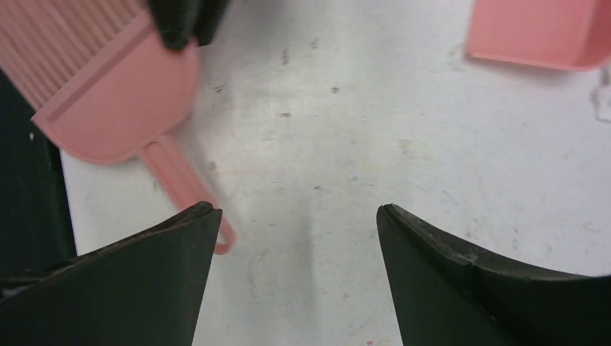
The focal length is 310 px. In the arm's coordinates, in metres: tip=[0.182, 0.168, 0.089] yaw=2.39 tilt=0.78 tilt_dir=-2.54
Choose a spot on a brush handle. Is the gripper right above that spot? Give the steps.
Brush handle: at (162, 156)
Spot straight below the gripper: (273, 182)
Gap right in the picture ≈ -0.071 m
Gap up in the picture ≈ 0.023 m
Picture right, in the arm's axes = (cos(yaw), sin(yaw)) = (cos(2.39), sin(2.39)) = (-0.731, 0.683)
Picture up, in the arm's axes = (-sin(yaw), cos(yaw)) = (-0.683, -0.731)
Move = gap right × picture right + gap up × picture up = -0.071 × (-0.731, 0.683) + 0.023 × (-0.683, -0.731) = (0.036, -0.065) m
Goal = tip + move = (0.182, 0.168) + (0.036, -0.065) = (0.218, 0.103) m
Distance to move = √(0.036² + (-0.065)²) = 0.074 m
Lined up (within 0.02 m)? 0.074 ≥ 0.02, so no
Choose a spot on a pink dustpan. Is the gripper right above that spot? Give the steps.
Pink dustpan: at (540, 32)
Spot straight below the gripper: (273, 182)
Gap right in the picture ≈ 0.234 m
Gap up in the picture ≈ 0.126 m
Picture right, in the arm's axes = (cos(yaw), sin(yaw)) = (cos(2.39), sin(2.39)) = (-0.731, 0.683)
Picture up, in the arm's axes = (-sin(yaw), cos(yaw)) = (-0.683, -0.731)
Move = gap right × picture right + gap up × picture up = 0.234 × (-0.731, 0.683) + 0.126 × (-0.683, -0.731) = (-0.257, 0.068) m
Goal = tip + move = (0.182, 0.168) + (-0.257, 0.068) = (-0.075, 0.236) m
Distance to move = √((-0.257)² + 0.068²) = 0.266 m
Lined up (within 0.02 m)? 0.266 ≥ 0.02, so no
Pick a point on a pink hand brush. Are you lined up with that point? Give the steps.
Pink hand brush: at (106, 86)
Spot straight below the gripper: (273, 182)
Gap right in the picture ≈ -0.098 m
Gap up in the picture ≈ 0.063 m
Picture right, in the arm's axes = (cos(yaw), sin(yaw)) = (cos(2.39), sin(2.39)) = (-0.731, 0.683)
Picture up, in the arm's axes = (-sin(yaw), cos(yaw)) = (-0.683, -0.731)
Move = gap right × picture right + gap up × picture up = -0.098 × (-0.731, 0.683) + 0.063 × (-0.683, -0.731) = (0.029, -0.113) m
Goal = tip + move = (0.182, 0.168) + (0.029, -0.113) = (0.211, 0.055) m
Distance to move = √(0.029² + (-0.113)²) = 0.117 m
Lined up (within 0.02 m)? 0.117 ≥ 0.02, so no
